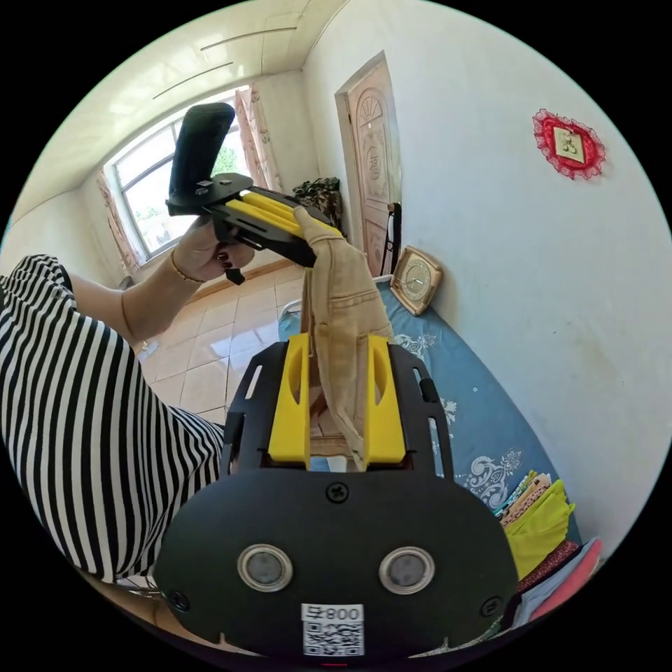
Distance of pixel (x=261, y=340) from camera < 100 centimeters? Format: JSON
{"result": false}
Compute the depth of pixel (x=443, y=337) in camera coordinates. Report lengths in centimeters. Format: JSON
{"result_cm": 103.8}
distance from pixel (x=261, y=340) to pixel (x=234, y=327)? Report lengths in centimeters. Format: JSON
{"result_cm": 54.5}
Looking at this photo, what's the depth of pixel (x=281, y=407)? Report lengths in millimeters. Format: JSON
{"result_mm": 73}
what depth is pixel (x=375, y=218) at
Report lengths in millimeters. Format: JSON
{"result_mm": 1651}
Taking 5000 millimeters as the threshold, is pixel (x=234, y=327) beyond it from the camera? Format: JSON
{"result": false}
